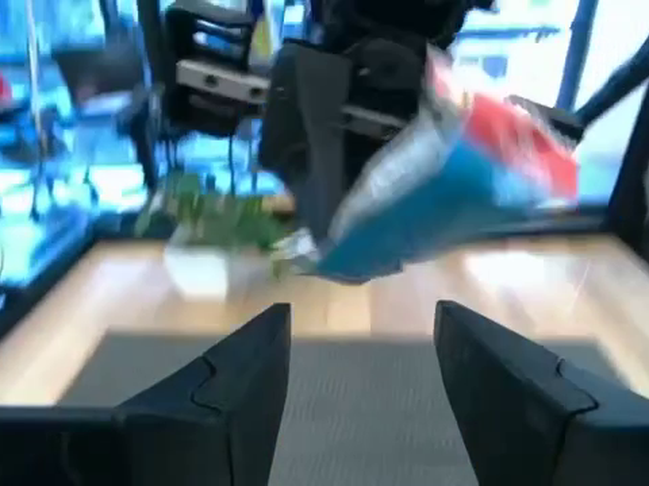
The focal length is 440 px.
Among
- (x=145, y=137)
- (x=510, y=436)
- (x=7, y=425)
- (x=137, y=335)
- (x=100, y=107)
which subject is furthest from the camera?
(x=145, y=137)

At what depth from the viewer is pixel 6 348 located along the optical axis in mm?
432

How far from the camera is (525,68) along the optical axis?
304.7 cm

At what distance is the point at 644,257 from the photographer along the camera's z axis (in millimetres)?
539

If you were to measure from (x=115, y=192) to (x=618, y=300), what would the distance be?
3081mm

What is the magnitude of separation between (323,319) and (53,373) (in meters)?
0.27

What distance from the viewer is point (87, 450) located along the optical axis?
34mm

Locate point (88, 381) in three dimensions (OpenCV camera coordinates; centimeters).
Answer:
(-21.8, 12.8, 39.2)

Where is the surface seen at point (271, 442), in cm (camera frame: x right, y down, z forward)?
(-1.1, 3.9, 8.5)

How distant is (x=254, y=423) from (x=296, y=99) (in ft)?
0.45

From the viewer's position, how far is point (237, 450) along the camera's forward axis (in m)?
0.06

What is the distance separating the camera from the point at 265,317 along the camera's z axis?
0.10 metres

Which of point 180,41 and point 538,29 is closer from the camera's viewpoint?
point 180,41

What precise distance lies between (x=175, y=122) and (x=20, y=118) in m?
1.93

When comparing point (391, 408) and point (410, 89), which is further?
point (391, 408)

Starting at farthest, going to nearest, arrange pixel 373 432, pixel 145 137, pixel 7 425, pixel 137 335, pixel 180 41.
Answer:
pixel 145 137 → pixel 137 335 → pixel 373 432 → pixel 180 41 → pixel 7 425

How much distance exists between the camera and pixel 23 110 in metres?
1.71

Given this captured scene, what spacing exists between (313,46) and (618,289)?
1.539 ft

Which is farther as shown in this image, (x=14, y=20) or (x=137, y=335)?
(x=14, y=20)

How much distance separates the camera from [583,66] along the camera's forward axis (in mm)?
2887

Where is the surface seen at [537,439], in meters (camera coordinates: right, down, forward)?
(0.031, 0.029, 0.065)

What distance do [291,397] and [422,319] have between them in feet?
0.54

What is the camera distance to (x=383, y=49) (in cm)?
18.4
